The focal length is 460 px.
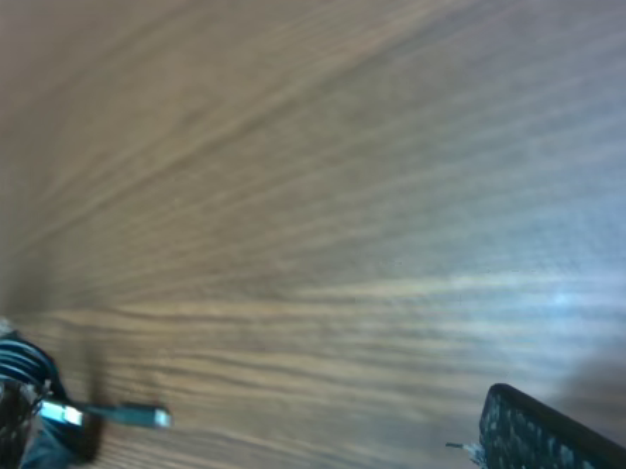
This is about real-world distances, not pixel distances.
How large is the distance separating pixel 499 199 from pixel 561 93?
0.04m

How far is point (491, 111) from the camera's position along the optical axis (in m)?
0.19

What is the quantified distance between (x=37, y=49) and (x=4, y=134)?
0.306 ft

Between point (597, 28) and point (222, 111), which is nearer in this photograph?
point (597, 28)

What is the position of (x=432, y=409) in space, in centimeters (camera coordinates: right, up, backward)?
(4.6, -6.9, -18.5)

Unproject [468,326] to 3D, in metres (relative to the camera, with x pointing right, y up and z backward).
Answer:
(0.059, -0.035, -0.183)

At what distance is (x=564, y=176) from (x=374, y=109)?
0.281 ft

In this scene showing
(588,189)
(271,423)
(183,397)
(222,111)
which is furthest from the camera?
(222,111)

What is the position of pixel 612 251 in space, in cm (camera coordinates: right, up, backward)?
(10.0, -0.6, -16.5)

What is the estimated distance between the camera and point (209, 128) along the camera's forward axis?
0.915ft

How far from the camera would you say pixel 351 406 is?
7.92 inches

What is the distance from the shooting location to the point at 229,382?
23.7cm

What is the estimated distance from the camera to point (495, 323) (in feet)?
0.59

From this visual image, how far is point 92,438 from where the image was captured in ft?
0.94

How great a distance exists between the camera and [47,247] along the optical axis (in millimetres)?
358

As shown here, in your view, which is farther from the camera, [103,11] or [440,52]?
[103,11]

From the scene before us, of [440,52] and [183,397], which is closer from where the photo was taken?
[440,52]

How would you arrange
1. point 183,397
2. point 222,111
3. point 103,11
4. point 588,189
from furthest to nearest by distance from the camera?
1. point 103,11
2. point 222,111
3. point 183,397
4. point 588,189

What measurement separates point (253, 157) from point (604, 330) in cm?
17.7

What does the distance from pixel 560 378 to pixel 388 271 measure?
73mm

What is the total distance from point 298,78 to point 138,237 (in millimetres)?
147

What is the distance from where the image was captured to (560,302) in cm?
16.9

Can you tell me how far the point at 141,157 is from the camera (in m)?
0.31
